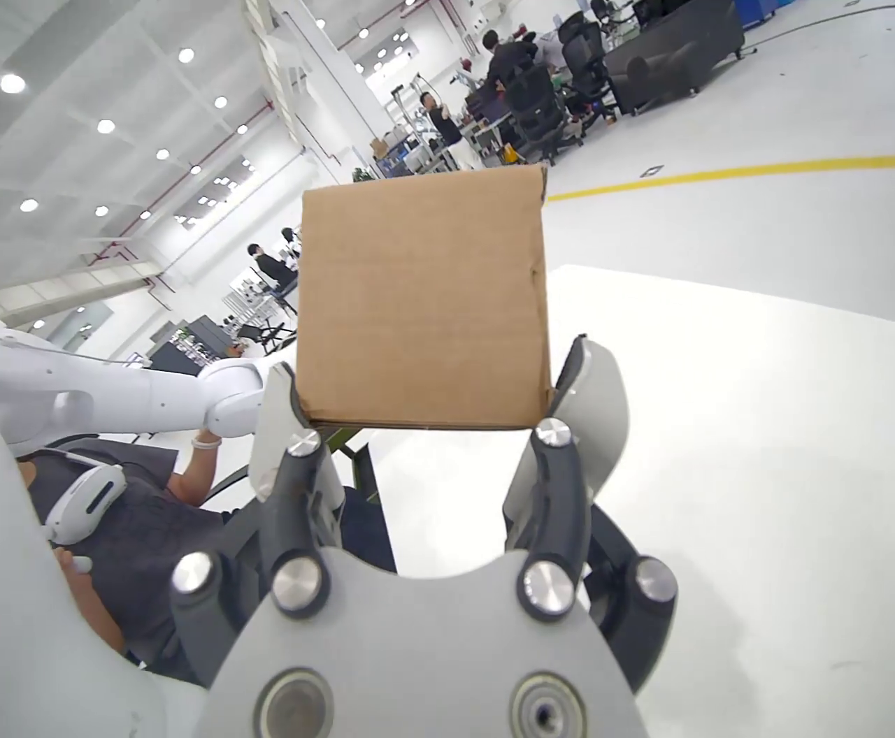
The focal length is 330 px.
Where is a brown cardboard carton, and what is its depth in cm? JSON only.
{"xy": [421, 300], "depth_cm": 10.3}
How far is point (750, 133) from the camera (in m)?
1.687
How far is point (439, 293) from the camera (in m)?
0.103
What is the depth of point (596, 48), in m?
2.747
